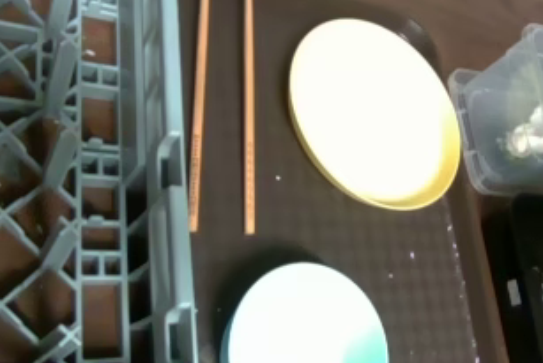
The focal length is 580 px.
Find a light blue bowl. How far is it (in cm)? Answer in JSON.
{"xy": [303, 300], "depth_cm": 41.5}
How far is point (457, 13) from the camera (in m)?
0.646
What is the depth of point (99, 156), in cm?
37.5
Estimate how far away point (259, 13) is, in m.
0.495
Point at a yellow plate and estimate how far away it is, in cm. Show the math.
Location: (370, 101)
Endpoints: (327, 23), (418, 207)
Span in the image = √((418 − 327)² + (207 − 23)²) = 205 px
Physical span ≈ 18.3 cm
Depth = focal length × physical span / span in the image = 580 × 18.3 / 205 = 51.8 cm
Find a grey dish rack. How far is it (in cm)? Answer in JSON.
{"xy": [32, 34], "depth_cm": 37.8}
